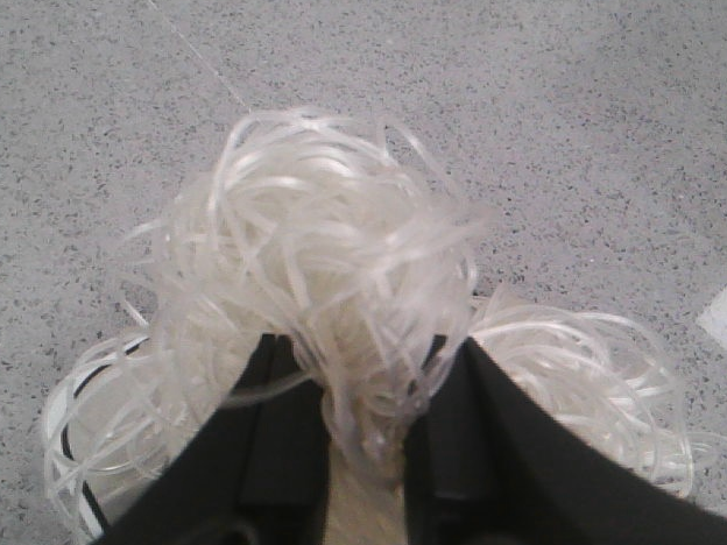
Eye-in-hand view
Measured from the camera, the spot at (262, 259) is 11.6 cm away.
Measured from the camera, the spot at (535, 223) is 26.9 cm away.
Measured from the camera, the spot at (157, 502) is 6.9 cm away.
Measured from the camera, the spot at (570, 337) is 20.2 cm away.
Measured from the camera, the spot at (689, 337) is 25.4 cm away.
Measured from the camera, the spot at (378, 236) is 11.2 cm away.
